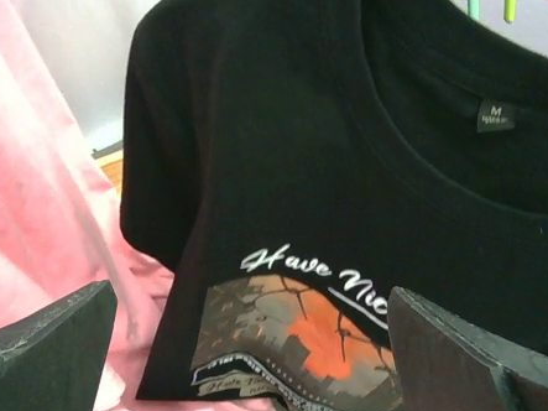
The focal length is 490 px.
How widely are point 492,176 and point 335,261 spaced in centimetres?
10.7

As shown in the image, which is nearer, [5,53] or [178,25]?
[178,25]

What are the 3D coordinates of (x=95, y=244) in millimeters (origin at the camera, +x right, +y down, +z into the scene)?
(-147, 32, 395)

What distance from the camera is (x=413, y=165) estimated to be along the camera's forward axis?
0.784ft

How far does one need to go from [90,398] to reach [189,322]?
245 millimetres

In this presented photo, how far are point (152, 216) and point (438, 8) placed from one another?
26.9 cm

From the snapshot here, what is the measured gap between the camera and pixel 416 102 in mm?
231

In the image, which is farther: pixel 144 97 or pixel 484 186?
pixel 144 97

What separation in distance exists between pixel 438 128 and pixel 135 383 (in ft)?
1.204

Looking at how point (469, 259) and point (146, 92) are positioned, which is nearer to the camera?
point (469, 259)

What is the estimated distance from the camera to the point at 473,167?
237 millimetres

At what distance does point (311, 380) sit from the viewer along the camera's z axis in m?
0.395

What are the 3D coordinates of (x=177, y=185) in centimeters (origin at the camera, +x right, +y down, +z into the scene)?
(-7.0, -1.5, 35.4)

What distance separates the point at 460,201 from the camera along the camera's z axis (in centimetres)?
23.9

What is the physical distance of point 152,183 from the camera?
1.190 feet

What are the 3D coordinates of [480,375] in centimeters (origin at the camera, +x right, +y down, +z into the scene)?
(3.8, 3.1, 8.8)

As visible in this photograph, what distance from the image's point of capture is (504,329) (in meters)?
0.281

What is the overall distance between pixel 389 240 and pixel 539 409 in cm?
20.5

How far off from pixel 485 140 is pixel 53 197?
0.943ft

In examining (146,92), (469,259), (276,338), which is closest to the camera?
(469,259)

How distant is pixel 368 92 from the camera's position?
0.738 ft

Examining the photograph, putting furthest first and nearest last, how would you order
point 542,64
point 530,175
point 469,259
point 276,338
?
1. point 276,338
2. point 469,259
3. point 530,175
4. point 542,64

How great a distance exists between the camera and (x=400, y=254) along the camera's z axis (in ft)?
0.906
